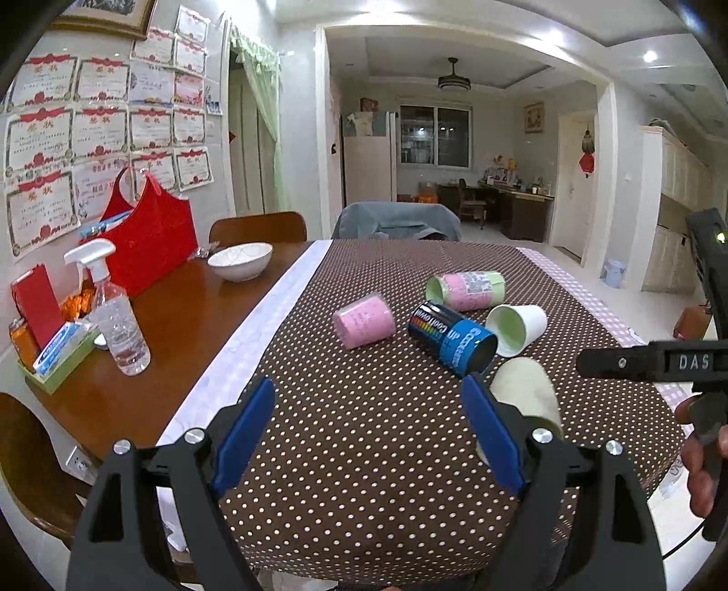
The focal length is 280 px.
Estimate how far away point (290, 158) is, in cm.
214.6
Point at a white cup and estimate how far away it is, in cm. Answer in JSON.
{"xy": [517, 328], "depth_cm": 35.6}
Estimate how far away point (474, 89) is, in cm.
367.4
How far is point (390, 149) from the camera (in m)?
3.463
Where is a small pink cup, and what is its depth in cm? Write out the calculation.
Position in the image: (364, 323)
Endpoints: (353, 301), (373, 342)
Size in pixels = sqrt((373 - 353)^2 + (342 - 301)^2) = 46 px
Physical size ≈ 6.1 cm
Depth = focal length * physical size / size in pixels = 280 * 6.1 / 46 = 37.1 cm
